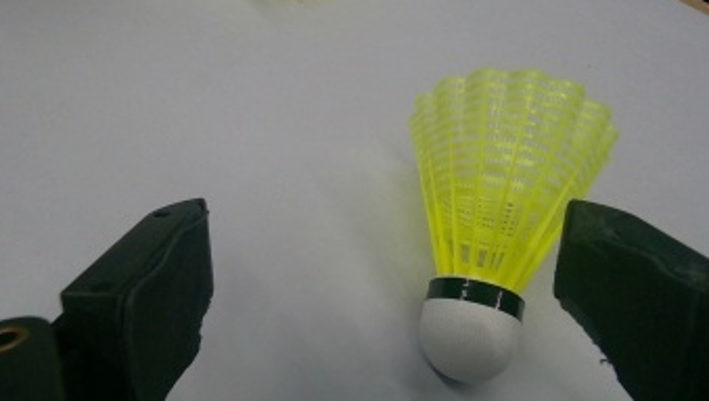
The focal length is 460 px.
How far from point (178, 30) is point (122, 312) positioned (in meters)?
0.183

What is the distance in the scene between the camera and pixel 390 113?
20.0 centimetres

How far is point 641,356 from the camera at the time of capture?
0.075 metres

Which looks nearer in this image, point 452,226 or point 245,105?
point 452,226

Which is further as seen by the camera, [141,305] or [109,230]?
[109,230]

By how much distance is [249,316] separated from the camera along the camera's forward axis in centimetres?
13.1

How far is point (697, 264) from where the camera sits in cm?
7.1

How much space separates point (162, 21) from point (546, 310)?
0.204m

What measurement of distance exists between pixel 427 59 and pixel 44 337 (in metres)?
0.212

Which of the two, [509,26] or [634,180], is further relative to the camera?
[509,26]

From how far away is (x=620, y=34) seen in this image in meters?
0.297

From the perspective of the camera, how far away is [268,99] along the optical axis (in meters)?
0.190

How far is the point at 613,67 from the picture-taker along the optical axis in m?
0.266

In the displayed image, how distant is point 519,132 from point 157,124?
0.128 metres

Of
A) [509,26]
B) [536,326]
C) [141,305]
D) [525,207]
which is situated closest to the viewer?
[141,305]

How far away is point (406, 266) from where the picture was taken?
0.499 ft

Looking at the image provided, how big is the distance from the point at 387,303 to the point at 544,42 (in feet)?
0.676

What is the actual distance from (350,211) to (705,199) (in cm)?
16.5

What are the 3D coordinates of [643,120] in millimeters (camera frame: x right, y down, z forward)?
(150, -42, 237)

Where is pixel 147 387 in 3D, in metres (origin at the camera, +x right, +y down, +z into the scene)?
(-0.030, 0.027, 0.066)

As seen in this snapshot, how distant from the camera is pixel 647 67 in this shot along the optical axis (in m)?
0.274

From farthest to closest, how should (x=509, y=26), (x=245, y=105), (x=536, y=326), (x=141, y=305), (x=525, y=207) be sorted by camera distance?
1. (x=509, y=26)
2. (x=245, y=105)
3. (x=536, y=326)
4. (x=525, y=207)
5. (x=141, y=305)

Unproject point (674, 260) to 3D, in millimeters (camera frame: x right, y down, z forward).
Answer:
(50, 9, 72)
